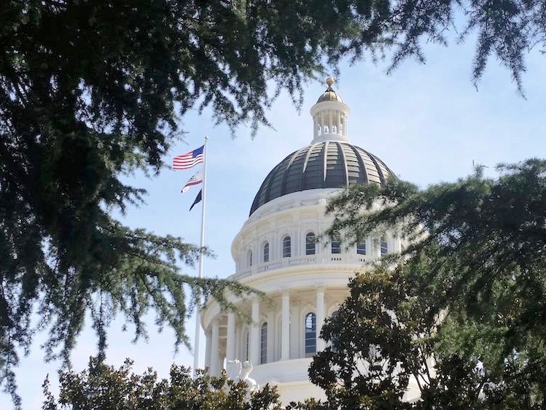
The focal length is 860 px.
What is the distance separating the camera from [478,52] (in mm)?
9462

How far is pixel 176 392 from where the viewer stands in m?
26.7

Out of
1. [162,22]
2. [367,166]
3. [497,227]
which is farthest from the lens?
[367,166]

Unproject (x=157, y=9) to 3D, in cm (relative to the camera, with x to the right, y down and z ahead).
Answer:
(-132, -223, 985)

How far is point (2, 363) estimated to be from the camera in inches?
392

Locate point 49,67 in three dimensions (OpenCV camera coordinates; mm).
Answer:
(-2652, -1634, 10249)

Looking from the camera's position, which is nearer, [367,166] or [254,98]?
[254,98]

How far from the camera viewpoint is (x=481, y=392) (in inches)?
1056

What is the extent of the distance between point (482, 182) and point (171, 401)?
55.2 ft

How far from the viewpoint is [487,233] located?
1227cm

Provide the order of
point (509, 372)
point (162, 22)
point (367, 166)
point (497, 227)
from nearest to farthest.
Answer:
point (162, 22) < point (497, 227) < point (509, 372) < point (367, 166)

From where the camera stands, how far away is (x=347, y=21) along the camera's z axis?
966cm

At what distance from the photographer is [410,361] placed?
84.7 ft

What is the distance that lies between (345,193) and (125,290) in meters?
4.33

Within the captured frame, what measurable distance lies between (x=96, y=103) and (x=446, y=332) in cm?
907

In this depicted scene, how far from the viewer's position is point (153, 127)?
10.9 metres

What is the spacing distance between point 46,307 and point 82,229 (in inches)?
43.6

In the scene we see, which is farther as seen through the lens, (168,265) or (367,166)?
(367,166)

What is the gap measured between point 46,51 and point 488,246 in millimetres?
6784

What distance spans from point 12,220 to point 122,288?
1.62m

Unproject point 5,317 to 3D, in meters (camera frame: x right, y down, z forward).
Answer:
(-3.07, 1.29, 9.88)

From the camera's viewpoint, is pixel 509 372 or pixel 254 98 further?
pixel 509 372

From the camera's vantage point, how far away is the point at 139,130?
35.7 feet
